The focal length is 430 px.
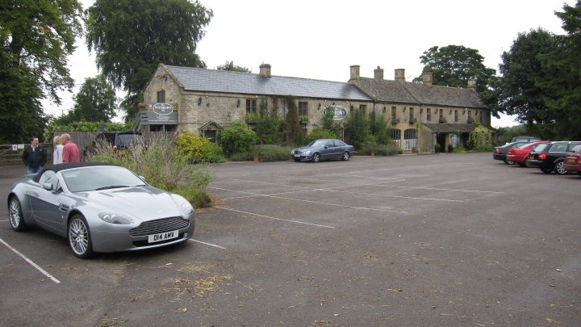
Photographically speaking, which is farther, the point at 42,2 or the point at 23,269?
the point at 42,2

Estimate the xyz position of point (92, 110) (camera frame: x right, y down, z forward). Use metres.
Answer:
(-35.88, -9.64, 78.44)

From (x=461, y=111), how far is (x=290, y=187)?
44.6m

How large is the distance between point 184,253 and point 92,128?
44.2 meters

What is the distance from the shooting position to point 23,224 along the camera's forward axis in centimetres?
817

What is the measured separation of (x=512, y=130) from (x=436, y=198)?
52110 millimetres

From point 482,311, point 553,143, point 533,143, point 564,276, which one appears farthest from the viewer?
point 533,143

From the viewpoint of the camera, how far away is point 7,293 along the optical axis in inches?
200

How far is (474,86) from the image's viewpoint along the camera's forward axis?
60.2 m

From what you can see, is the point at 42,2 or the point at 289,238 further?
the point at 42,2

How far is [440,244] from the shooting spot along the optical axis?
753 centimetres

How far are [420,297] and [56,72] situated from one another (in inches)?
1411

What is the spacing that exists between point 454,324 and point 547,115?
44.6 metres

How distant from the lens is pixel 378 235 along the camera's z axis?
8164 millimetres

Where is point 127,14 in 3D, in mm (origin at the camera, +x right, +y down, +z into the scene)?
(-16307, -14891, 43438)

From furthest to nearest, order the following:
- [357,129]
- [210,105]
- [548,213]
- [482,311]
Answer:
1. [357,129]
2. [210,105]
3. [548,213]
4. [482,311]

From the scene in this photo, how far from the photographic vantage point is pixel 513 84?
49.5 metres

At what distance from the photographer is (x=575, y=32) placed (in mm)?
34500

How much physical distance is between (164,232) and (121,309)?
6.94 feet

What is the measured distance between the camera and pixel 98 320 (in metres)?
4.35

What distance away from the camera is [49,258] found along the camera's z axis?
6559mm

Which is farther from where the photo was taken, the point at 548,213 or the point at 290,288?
the point at 548,213

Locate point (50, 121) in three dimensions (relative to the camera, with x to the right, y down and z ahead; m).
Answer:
(-18.86, -3.30, 34.03)
